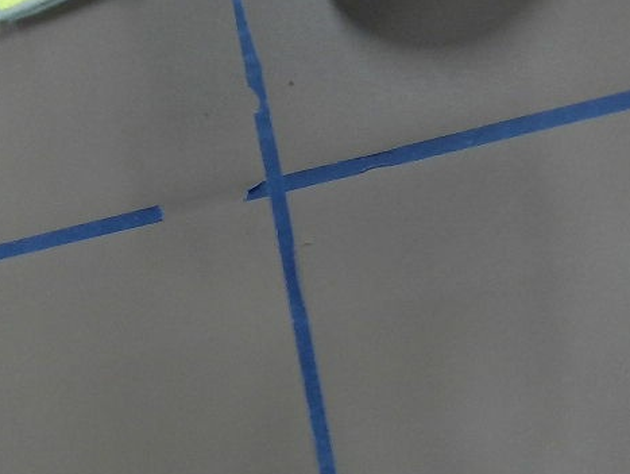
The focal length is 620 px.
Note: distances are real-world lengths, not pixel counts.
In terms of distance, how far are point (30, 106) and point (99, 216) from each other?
0.087 meters

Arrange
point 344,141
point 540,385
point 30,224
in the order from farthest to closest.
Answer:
point 30,224, point 344,141, point 540,385

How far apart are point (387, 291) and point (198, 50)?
185mm

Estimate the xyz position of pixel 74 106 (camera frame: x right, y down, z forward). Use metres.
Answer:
(-0.151, -0.082, 0.393)

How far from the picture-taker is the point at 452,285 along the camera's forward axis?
346 millimetres

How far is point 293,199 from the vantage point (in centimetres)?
36.5

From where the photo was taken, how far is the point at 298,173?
36.5 cm

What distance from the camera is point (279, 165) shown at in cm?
36.8

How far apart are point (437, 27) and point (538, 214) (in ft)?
0.394

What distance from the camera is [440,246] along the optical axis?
1.144 ft

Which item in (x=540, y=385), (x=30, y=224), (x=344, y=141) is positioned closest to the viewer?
(x=540, y=385)

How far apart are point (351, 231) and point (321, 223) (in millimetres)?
18

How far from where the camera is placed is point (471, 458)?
0.338 meters

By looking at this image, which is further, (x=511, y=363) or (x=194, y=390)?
(x=194, y=390)

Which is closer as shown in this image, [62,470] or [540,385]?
[540,385]

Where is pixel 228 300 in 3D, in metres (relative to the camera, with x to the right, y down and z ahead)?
(-0.051, 0.037, 0.367)

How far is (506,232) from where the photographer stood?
0.343 metres

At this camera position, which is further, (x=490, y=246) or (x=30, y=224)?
(x=30, y=224)

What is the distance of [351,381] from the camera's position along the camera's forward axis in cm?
35.2

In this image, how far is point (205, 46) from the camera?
0.381 meters

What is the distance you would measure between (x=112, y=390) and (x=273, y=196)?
0.152m

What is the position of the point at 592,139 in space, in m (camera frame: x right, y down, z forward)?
(0.151, -0.053, 0.339)

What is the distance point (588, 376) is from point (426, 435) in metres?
0.092
